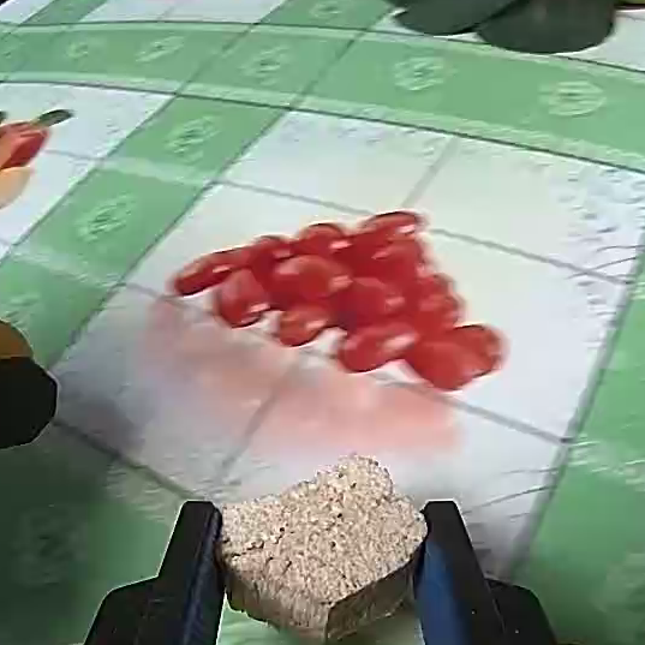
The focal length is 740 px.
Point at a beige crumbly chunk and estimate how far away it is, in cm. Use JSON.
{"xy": [318, 549], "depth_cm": 11.0}
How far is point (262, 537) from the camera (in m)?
0.112
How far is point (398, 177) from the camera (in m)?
0.221
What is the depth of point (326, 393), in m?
0.175
